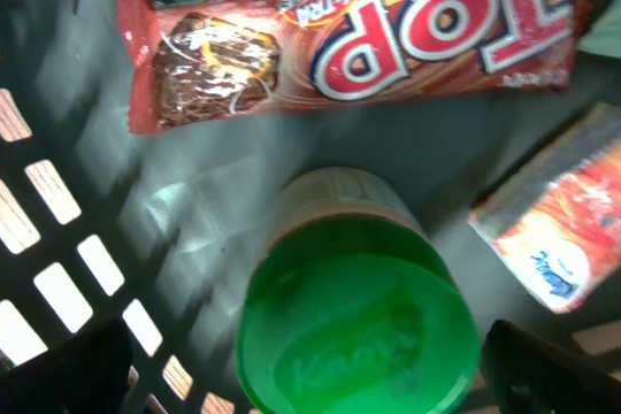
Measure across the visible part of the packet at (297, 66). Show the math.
Physical size ≈ 16.3 cm
Edge pixels: (135, 66), (570, 66)
Size in pixels = 570 - 135 = 435 px
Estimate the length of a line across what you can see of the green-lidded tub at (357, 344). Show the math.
Physical size ≈ 5.4 cm
Edge pixels: (248, 290), (457, 290)
Size in pixels = 457 - 248 = 209 px
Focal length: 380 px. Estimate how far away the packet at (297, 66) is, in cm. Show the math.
Distance from the camera = focal length * physical size / size in pixels = 380 * 16.3 / 435 = 14.2 cm
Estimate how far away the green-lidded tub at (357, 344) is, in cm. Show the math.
Distance from the camera = focal length * physical size / size in pixels = 380 * 5.4 / 209 = 9.8 cm
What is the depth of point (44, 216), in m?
0.139
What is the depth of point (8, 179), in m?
0.131
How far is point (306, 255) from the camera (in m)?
0.095
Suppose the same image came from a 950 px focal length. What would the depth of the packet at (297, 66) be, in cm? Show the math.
Distance from the camera = focal length * physical size / size in pixels = 950 * 16.3 / 435 = 35.6 cm
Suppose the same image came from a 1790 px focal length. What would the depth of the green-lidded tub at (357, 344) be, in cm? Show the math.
Distance from the camera = focal length * physical size / size in pixels = 1790 * 5.4 / 209 = 46.2 cm
